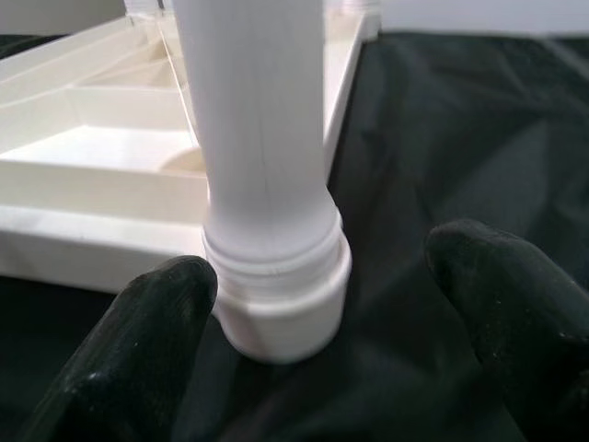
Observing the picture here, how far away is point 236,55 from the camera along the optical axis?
0.073 meters

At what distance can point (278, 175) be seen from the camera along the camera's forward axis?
0.091 m

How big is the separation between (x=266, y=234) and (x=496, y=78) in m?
0.355

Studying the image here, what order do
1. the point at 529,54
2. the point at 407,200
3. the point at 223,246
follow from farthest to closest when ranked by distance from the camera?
the point at 529,54 > the point at 407,200 > the point at 223,246

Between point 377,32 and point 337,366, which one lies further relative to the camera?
point 377,32

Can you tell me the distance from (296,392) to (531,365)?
0.076m

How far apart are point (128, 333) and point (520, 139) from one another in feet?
0.906

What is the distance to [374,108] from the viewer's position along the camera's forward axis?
0.308 m

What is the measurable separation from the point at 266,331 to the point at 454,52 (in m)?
0.432

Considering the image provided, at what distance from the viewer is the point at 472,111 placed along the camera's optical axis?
0.957ft

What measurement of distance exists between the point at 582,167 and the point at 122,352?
0.275 meters

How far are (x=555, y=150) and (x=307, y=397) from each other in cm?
23.5

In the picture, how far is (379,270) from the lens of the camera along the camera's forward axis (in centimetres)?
16.0

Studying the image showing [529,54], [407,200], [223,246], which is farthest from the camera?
[529,54]

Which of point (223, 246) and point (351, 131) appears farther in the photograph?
point (351, 131)

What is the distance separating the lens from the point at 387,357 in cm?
12.7

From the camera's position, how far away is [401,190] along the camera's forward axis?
0.701 feet

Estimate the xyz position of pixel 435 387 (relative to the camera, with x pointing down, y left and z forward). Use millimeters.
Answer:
(54, -45, 118)

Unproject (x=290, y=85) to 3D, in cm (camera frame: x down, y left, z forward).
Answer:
(-2.8, 0.1, 8.0)

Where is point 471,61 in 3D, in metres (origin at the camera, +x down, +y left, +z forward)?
(-0.169, -0.193, 0.404)

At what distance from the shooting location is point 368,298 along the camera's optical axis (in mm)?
147

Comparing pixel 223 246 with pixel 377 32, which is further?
pixel 377 32

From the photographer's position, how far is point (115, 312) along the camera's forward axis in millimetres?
67
